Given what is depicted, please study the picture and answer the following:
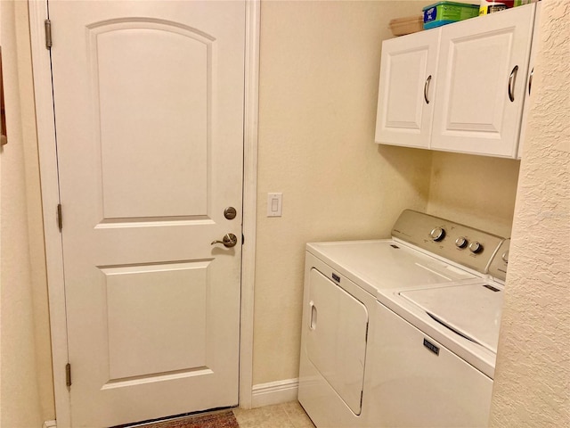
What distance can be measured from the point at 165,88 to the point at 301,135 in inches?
27.0

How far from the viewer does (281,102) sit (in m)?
2.24

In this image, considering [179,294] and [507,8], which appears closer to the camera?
[507,8]

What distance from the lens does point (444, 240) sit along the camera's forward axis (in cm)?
215

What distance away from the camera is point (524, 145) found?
2.27ft

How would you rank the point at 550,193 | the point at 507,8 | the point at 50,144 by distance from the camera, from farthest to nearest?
the point at 50,144, the point at 507,8, the point at 550,193

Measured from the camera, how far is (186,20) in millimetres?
2008

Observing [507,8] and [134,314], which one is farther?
[134,314]

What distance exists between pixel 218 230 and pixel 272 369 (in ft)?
2.80

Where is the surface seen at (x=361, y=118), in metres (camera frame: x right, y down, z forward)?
(0.40, -0.50, 2.39)

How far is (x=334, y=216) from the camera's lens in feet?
8.05

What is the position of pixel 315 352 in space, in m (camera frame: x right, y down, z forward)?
(0.15, 0.69, 2.30)

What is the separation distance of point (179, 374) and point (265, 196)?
101cm

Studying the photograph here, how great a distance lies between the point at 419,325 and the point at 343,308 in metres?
0.55

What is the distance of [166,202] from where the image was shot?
2139 mm

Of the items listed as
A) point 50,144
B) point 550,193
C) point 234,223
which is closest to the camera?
point 550,193

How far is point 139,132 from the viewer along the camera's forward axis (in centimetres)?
204

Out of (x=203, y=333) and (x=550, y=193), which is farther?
(x=203, y=333)

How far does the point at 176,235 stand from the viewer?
2.18m

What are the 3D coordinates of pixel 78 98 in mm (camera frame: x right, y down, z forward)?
(-870, -487, 1942)

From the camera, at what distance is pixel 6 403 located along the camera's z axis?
4.33ft

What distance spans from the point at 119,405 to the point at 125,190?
1.07 m

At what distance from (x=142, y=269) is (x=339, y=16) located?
155 centimetres
